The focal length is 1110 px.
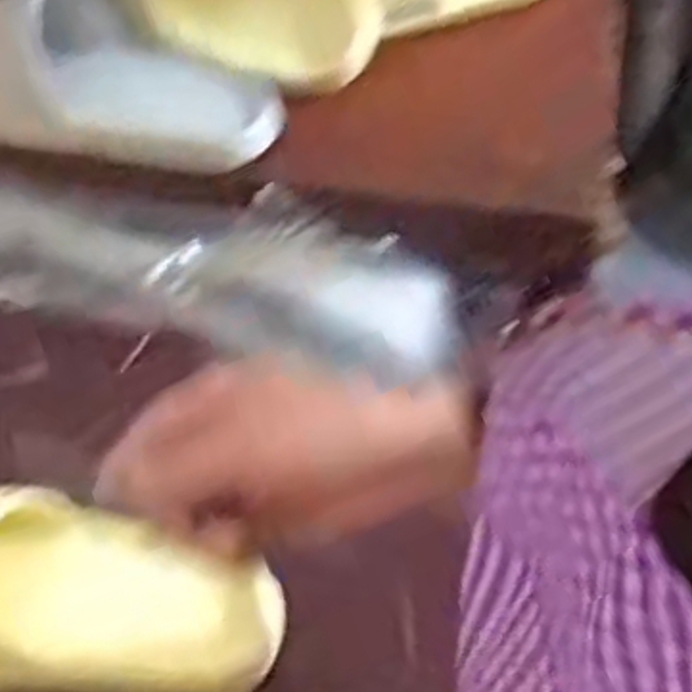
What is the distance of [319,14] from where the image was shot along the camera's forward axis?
76.4 centimetres

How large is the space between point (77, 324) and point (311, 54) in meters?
0.24

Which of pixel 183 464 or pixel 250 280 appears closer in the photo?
pixel 183 464

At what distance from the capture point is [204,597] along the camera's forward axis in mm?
558

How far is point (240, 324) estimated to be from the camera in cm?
73.1

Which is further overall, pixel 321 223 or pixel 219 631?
pixel 321 223

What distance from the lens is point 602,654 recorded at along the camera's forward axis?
0.25m

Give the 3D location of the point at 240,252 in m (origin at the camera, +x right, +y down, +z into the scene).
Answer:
(-0.069, -0.061, 0.721)

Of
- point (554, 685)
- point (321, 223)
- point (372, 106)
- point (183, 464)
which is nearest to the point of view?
point (554, 685)

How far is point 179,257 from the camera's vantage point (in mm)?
727

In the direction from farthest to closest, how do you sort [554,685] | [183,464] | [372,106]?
1. [372,106]
2. [183,464]
3. [554,685]

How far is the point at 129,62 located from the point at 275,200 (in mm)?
137

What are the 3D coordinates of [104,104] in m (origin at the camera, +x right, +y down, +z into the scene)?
(-0.161, -0.161, 0.728)

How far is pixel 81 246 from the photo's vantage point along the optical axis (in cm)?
72.6

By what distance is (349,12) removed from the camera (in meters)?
0.79

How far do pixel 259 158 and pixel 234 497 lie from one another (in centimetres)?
35.4

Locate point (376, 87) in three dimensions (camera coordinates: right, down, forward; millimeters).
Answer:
(20, -183, 802)

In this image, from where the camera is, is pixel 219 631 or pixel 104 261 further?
pixel 104 261

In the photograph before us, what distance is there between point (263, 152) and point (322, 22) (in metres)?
0.10

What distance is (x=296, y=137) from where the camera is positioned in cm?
75.2

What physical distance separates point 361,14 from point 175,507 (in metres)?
0.47

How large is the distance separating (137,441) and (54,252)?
321 mm

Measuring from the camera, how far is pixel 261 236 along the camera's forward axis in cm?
71.0
